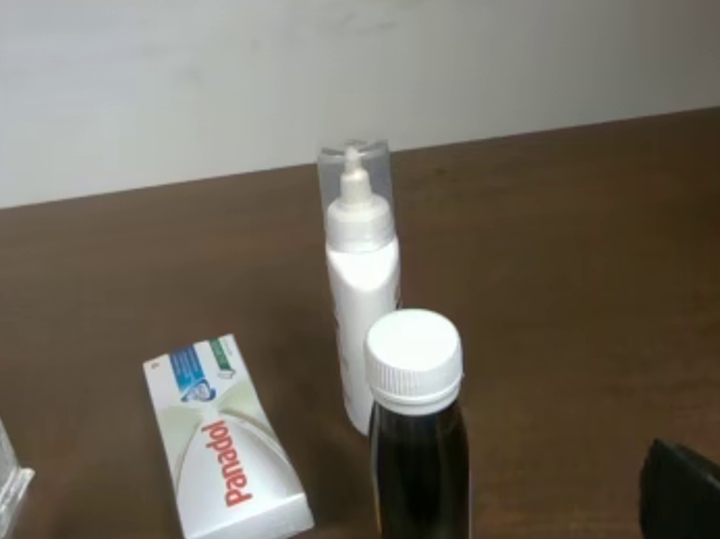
the white Panadol box located at x=225, y=452 sideways distance from gripper (centimetres): 2 left
the white cap located at x=416, y=359 left/right of gripper: right
the white spray bottle located at x=357, y=289 sideways correction (centimetres): 4 right
TCP to the white spray bottle located at x=357, y=289 along tool axis (centimetres): 17
the white Panadol box located at x=225, y=452 z distance from camera (centimetres): 30
